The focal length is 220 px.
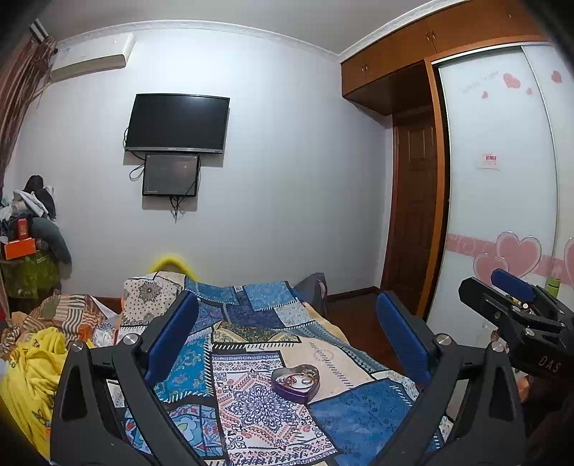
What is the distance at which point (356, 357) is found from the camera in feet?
1.59

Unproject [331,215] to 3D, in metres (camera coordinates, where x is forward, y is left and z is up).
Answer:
(1.948, -0.393, 0.143)

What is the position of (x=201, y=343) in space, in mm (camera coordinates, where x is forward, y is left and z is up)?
(460, 212, -275)

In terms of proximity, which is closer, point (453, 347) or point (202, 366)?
point (453, 347)

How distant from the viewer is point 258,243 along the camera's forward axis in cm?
169.8

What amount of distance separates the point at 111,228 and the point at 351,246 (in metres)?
2.10

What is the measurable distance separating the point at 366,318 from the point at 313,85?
2.19 meters

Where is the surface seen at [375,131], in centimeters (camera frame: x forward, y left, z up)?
(206.0, -93.9, 107.3)

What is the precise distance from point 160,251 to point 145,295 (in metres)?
0.86

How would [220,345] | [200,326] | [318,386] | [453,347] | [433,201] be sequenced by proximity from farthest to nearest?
1. [433,201]
2. [200,326]
3. [220,345]
4. [318,386]
5. [453,347]

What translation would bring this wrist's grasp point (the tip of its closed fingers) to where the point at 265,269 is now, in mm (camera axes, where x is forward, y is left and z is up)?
(1622, 180, -272)

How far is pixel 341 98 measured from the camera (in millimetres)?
1836

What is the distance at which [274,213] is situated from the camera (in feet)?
5.65

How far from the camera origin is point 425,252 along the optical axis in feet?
5.64

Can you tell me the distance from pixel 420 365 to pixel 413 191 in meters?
2.18

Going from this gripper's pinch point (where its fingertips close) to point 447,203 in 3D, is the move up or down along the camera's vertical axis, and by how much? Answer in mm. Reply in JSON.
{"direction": "up", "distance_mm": 193}

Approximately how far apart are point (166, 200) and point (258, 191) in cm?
69.0

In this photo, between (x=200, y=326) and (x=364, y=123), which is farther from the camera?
(x=364, y=123)

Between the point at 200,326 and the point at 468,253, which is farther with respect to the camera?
the point at 468,253

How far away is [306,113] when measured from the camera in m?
1.71

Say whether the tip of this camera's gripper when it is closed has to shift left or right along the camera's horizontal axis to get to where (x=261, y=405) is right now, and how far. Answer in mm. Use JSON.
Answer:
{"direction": "left", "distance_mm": 49}

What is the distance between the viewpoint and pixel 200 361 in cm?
40.1

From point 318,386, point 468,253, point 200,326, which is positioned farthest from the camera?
point 468,253

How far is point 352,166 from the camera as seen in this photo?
6.493 feet

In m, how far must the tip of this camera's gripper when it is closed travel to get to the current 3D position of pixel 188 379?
0.40

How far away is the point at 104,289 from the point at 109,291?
0.05 m

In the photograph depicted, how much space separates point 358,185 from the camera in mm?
2035
